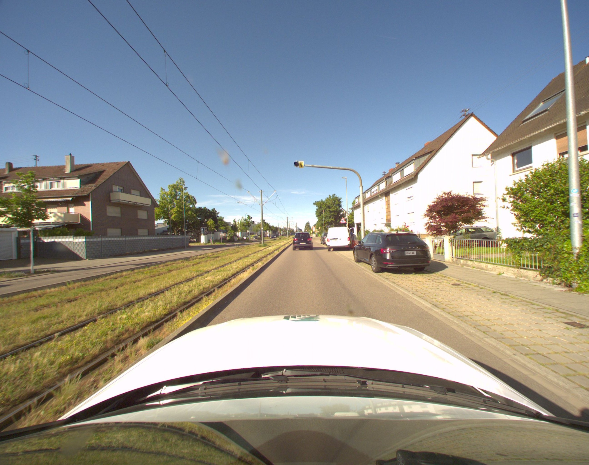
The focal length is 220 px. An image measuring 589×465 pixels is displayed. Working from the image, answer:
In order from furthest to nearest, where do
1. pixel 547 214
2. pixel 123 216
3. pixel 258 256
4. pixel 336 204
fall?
1. pixel 336 204
2. pixel 123 216
3. pixel 258 256
4. pixel 547 214

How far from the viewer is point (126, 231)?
29.2m

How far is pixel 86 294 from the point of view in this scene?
602 centimetres

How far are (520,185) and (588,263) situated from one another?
2.35 metres

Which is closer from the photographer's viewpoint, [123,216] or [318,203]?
[123,216]

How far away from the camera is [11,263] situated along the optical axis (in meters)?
14.6

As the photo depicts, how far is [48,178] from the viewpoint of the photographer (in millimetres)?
25235

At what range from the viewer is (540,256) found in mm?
5664

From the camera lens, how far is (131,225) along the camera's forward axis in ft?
98.3

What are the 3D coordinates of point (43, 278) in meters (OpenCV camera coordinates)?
(-10.89, 2.01, 9.40)

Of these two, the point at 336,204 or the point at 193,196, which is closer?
the point at 193,196

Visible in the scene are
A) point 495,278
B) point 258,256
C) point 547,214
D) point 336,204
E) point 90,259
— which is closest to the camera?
point 547,214

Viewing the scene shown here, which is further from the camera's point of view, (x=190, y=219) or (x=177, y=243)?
(x=190, y=219)

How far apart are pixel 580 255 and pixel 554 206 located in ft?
4.43

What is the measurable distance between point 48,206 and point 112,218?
61.4ft

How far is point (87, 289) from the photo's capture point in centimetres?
681

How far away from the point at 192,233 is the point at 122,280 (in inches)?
2231

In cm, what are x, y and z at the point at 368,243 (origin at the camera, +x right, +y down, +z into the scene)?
(283, 50, 889)

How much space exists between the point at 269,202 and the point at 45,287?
22364 millimetres

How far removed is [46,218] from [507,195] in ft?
62.2

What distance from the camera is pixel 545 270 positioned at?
5.55 metres

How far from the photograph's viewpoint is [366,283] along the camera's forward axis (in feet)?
20.9

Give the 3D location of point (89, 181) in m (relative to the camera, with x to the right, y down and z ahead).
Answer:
(-24.78, -5.84, 26.17)
